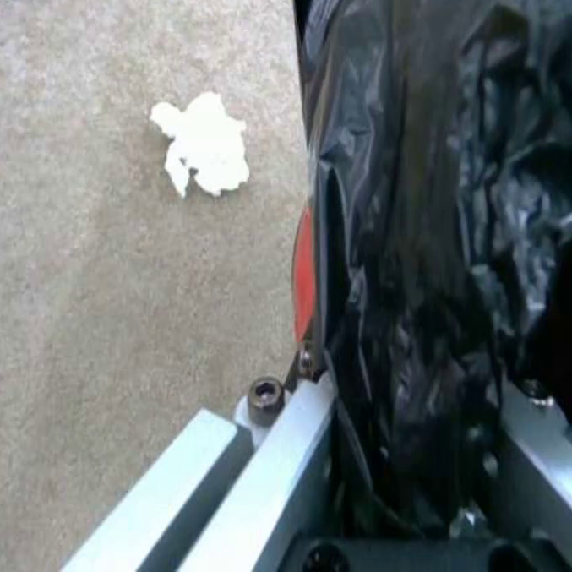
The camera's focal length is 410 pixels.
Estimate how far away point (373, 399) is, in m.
0.106
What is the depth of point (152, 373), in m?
0.331
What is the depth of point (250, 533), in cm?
8.3
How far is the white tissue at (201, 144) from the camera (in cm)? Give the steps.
Real size ≈ 7.1 cm
Edges: (166, 155), (241, 133)
Apparent size = √((241 − 166)² + (155 − 133)²) = 78 px
Depth = focal length × real size / apparent size = 410 × 7.1 / 78 = 37.3 cm
